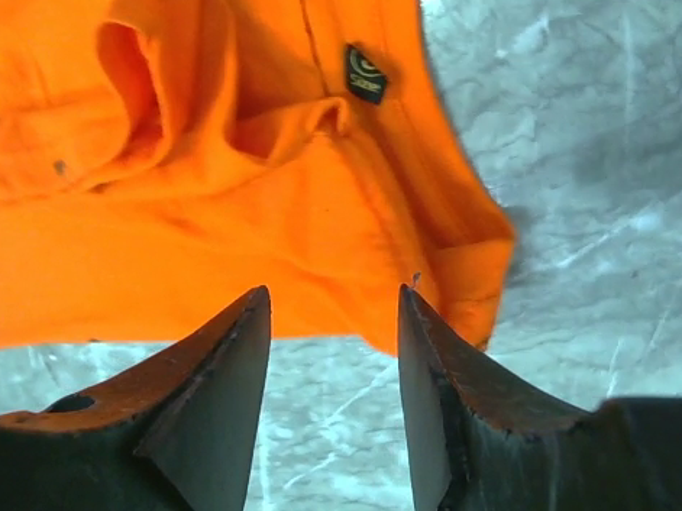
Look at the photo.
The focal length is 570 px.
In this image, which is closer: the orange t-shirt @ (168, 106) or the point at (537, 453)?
point at (537, 453)

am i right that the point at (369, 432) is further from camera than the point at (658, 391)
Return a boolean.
true

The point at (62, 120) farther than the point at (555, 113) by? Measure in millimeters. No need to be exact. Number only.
51

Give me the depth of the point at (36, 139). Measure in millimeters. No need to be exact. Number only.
225

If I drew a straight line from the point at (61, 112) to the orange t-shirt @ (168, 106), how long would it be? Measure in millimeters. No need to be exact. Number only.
72

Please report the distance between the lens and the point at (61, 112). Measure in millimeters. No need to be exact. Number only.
221

